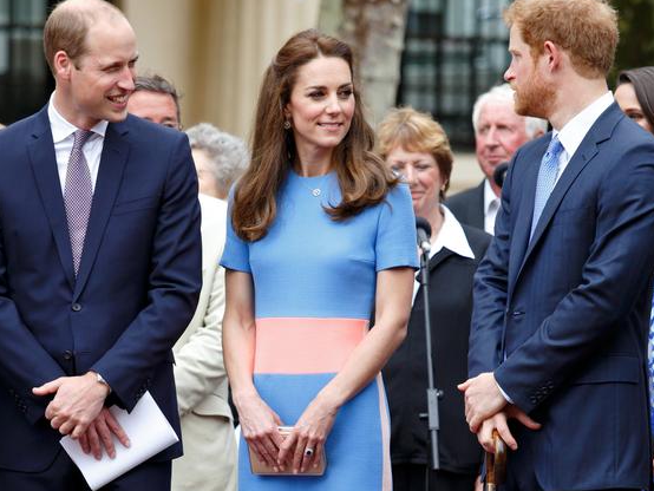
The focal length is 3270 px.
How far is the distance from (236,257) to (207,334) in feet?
6.74

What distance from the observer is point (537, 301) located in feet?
34.2

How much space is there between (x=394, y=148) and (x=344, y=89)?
3.57 m

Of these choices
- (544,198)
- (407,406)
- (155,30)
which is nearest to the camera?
(544,198)

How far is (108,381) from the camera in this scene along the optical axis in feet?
34.9

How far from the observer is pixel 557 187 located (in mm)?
10431

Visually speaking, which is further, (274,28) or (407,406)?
(274,28)

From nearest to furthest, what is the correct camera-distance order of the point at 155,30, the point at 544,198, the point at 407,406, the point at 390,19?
the point at 544,198
the point at 407,406
the point at 390,19
the point at 155,30

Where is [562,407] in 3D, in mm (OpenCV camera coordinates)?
(738, 508, 10233)

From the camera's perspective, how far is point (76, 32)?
1101 cm

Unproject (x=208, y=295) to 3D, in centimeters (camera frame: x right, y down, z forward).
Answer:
(-50, 21, 1376)

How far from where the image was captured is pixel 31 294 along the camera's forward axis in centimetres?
1088

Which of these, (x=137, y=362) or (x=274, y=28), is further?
(x=274, y=28)

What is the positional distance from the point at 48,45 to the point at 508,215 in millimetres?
1678

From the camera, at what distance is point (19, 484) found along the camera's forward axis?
35.5ft

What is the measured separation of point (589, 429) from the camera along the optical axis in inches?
399

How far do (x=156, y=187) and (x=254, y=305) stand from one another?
0.72m

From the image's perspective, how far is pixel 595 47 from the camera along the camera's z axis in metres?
10.5

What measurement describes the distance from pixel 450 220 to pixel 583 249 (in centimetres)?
417

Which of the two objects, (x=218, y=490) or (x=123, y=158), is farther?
(x=218, y=490)

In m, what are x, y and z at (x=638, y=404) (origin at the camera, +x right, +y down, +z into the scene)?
(0.97, 0.50, 10.19)

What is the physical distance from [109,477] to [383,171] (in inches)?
62.7

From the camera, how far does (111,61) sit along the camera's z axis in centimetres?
1098
